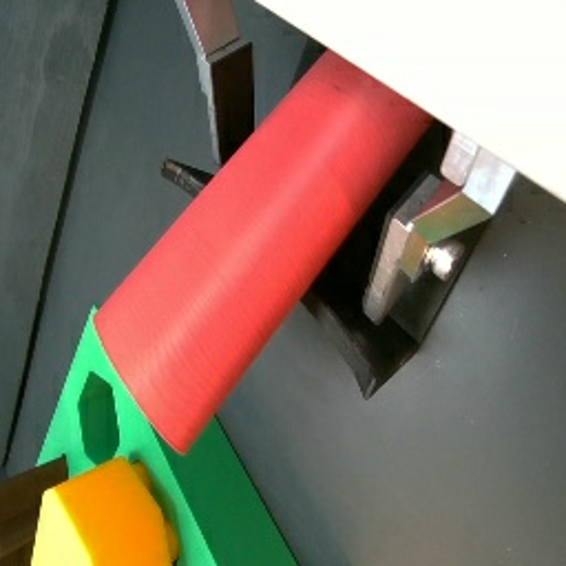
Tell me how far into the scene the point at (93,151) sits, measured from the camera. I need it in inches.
Roughly 13.0 inches
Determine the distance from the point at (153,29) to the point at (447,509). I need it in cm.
Roughly 32.2 centimeters
